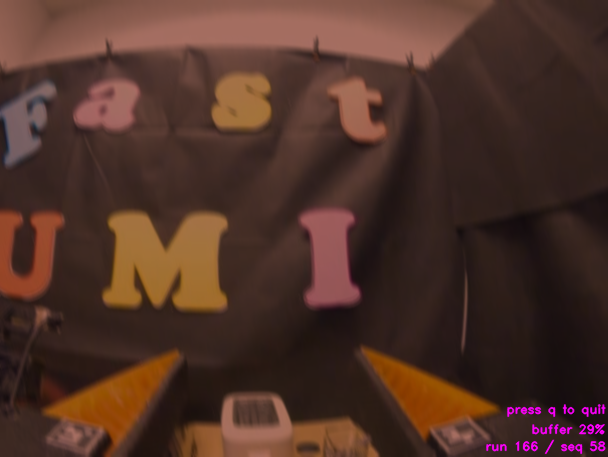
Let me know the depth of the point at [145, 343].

Around 77.8 cm.

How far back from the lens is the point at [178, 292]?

Around 83.4 cm.

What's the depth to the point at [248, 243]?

Around 89.4 cm.

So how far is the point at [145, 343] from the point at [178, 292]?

Around 20.1 cm.

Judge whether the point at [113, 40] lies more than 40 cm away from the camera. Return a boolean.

True

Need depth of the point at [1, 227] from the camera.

Around 71.0 cm.

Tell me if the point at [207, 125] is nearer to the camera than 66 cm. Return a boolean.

False

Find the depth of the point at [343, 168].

Around 98.8 cm.

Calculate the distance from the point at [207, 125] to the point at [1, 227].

Around 81.4 cm.

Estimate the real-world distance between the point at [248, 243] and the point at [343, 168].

Around 39.1 cm.

